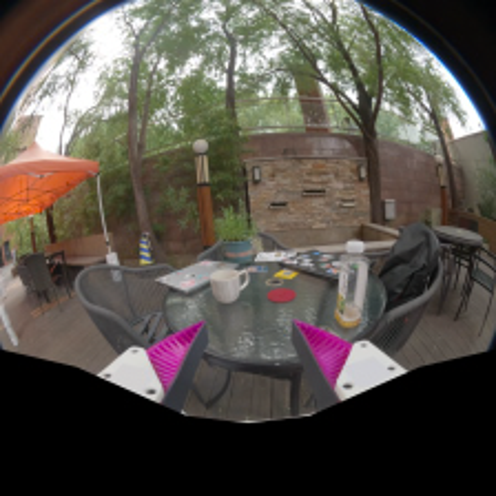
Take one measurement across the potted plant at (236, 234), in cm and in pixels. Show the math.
Physical size ≈ 16.6 cm
Edge pixels: (221, 240), (254, 229)
Size in the image = √((254 − 221)² + (240 − 229)²) = 35 px
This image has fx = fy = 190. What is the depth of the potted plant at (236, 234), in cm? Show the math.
Distance = focal length × physical size ÷ size in the image = 190 × 16.6 ÷ 35 = 90.1 cm
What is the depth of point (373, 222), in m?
3.334
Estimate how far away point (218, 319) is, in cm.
46.6
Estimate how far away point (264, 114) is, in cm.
290.8
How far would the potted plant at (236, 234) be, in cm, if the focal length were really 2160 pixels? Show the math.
Distance = focal length × physical size ÷ size in the image = 2160 × 16.6 ÷ 35 = 1024.5 cm
